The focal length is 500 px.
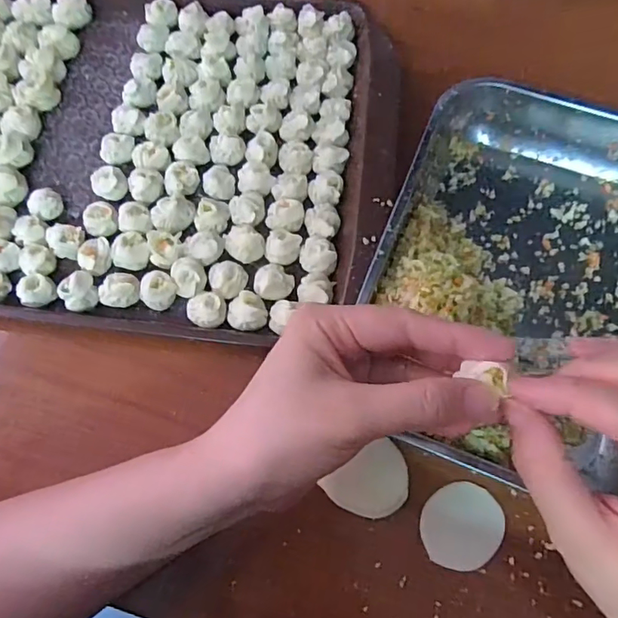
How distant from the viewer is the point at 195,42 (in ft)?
1.306

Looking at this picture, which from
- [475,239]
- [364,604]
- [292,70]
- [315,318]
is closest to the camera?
[315,318]

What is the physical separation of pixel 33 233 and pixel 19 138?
81mm

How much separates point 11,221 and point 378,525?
1.030 ft

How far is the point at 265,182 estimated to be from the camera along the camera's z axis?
1.151ft

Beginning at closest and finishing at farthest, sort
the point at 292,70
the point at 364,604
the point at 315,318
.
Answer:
the point at 315,318 → the point at 364,604 → the point at 292,70

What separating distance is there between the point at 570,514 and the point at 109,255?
0.294 meters

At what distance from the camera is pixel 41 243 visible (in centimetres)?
33.3

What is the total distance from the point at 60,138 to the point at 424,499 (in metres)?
0.370

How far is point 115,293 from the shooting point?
12.47 inches

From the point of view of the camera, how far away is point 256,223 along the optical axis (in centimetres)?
34.4

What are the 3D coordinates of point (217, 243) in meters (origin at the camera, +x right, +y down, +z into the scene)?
(-0.063, -0.045, 0.333)

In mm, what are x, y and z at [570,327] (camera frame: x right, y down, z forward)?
(167, 11, 333)

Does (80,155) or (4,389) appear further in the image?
(4,389)

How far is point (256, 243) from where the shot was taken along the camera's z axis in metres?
0.333

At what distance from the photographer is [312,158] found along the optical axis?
0.360 meters

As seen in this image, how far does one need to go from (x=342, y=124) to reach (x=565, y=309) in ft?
0.650

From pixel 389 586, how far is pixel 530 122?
1.049ft

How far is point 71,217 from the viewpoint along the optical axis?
0.352 meters

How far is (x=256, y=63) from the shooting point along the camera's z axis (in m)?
0.389

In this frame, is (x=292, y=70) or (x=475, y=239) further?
(x=292, y=70)

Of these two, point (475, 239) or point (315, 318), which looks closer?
point (315, 318)

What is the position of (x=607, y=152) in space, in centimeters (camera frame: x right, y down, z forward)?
(20.6, -10.9, 36.2)
